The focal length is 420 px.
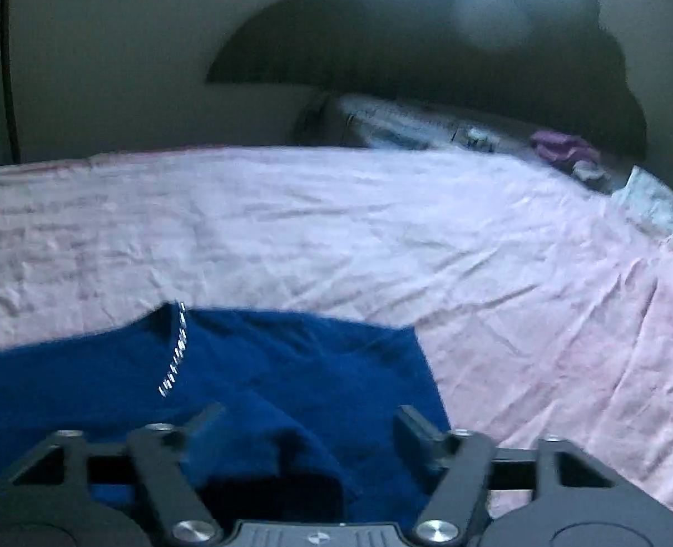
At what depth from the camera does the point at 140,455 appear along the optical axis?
0.254 ft

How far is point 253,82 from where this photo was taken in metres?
1.258

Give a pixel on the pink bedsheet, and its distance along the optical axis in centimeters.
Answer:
(517, 285), 37.6 centimeters

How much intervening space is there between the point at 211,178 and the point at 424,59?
45.72 inches

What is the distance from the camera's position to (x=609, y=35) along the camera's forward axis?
4.393 ft

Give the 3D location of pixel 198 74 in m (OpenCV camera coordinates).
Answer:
(-0.441, -0.663, 1.200)

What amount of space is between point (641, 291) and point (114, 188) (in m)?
0.654

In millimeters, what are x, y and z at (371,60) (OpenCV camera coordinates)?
(127, -734, 1293)

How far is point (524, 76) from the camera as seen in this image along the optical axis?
4.633 ft

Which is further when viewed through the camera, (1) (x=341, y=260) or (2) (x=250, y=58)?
(2) (x=250, y=58)

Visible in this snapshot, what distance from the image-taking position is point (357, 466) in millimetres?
198

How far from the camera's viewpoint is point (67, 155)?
121.3 centimetres

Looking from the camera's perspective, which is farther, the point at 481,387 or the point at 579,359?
the point at 579,359

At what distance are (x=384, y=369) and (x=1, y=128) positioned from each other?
1.527 metres

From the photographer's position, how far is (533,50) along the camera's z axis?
4.430ft

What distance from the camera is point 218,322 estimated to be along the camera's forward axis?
272 mm

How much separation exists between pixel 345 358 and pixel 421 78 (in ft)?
4.494

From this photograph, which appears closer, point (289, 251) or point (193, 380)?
point (193, 380)
